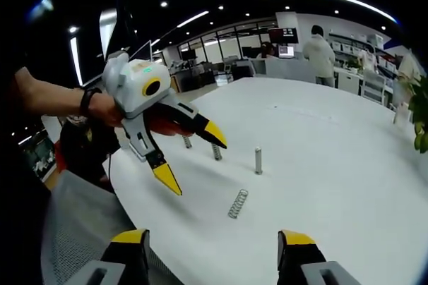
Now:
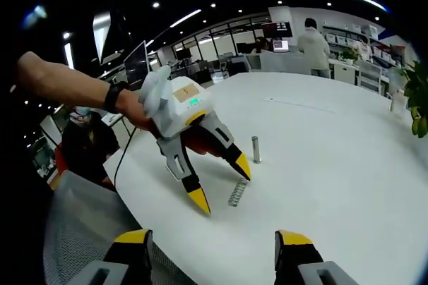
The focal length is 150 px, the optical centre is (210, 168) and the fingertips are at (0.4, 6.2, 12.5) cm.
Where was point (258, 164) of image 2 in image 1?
[260, 175]
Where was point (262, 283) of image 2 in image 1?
out of view
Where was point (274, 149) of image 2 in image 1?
[276, 161]
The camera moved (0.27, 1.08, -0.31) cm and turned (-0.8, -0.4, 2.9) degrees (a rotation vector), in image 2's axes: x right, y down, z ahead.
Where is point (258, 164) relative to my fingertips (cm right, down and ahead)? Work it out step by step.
Same point in image 1: (260, 175)
Lens distortion: small
Without the rotation = (260, 175) rotated by (0.8, 0.4, -2.9) degrees = (261, 170)
Parallax in y = 170 - 164 = 6 px, too small to triangulate
Depth by eye ~ 29.2 cm
Right of the camera ~ 9.7 cm
Down from the camera ~ -0.9 cm
From the fingertips = (right, down, depth) - fingertips = (9.7, -0.9, 29.2) - (0.4, 6.2, 12.5) = (9.3, -7.1, 16.7) cm
Between the fingers? no
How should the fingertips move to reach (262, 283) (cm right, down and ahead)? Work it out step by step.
Same point in image 1: out of view, so can't triangulate
Depth by eye ~ 14.1 cm
Right of the camera ~ 6.6 cm
Down from the camera ~ 14.8 cm
From the fingertips = (right, down, depth) - fingertips = (6.6, 14.8, 14.1) - (0.4, 6.2, 12.5) = (6.2, 8.6, 1.6) cm
Between the fingers? no
